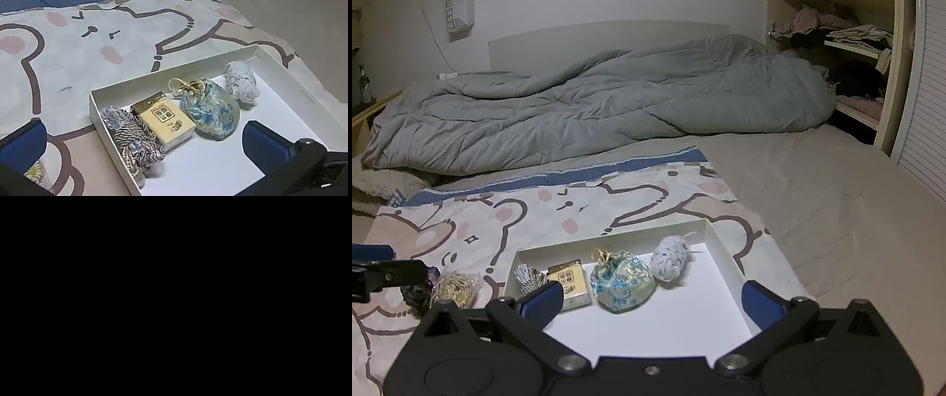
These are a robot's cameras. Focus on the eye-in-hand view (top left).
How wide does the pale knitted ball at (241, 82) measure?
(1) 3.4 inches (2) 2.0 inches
(2)
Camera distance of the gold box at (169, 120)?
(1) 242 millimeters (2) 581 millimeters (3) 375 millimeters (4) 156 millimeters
(3)
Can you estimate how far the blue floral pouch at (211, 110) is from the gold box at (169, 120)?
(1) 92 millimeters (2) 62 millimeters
(2)
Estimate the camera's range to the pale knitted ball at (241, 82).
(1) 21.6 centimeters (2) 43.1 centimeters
(2)
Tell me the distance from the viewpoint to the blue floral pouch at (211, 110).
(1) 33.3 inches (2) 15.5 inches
(2)
